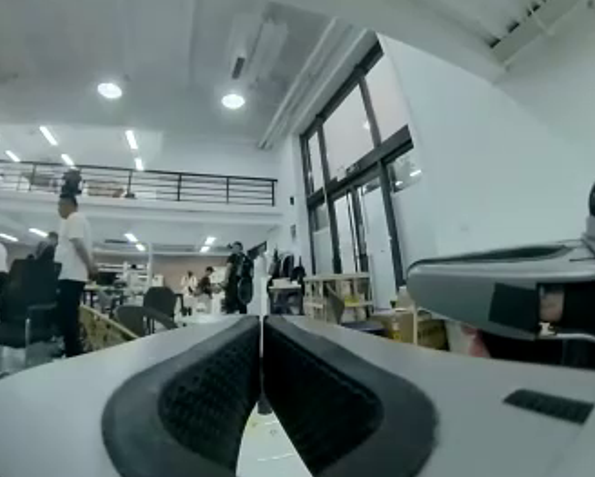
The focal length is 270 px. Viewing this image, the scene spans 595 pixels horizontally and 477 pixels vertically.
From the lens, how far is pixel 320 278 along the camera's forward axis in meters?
2.839

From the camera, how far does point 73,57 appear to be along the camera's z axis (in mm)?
3713

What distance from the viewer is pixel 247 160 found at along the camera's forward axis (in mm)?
6906

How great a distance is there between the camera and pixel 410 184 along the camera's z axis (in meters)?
3.609

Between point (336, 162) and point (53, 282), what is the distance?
4.822 m

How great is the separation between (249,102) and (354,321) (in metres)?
5.423

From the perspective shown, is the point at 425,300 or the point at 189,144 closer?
the point at 425,300

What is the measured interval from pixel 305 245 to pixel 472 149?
409.1 cm

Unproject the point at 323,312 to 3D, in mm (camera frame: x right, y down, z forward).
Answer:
(264, 740, 2751)

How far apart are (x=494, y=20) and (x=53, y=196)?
743.2 cm

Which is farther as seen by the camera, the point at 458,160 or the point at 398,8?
the point at 458,160

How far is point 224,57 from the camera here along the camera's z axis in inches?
181.34

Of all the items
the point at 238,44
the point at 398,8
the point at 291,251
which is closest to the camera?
the point at 398,8

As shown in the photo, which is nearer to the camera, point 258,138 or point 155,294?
point 155,294

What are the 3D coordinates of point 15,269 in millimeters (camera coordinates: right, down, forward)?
(-2120, 358, 1482)

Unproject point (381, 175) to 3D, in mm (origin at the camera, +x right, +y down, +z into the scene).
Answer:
(1271, -912, 3951)

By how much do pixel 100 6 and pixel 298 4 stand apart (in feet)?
15.155

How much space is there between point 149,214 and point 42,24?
15.050 feet

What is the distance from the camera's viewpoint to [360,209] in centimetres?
460.1

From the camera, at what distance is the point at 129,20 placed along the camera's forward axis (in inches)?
131.76

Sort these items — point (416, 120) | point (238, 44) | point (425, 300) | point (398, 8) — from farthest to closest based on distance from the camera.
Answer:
point (238, 44) → point (416, 120) → point (398, 8) → point (425, 300)

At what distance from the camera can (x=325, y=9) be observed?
1.261 meters

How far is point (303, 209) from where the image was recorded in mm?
6181
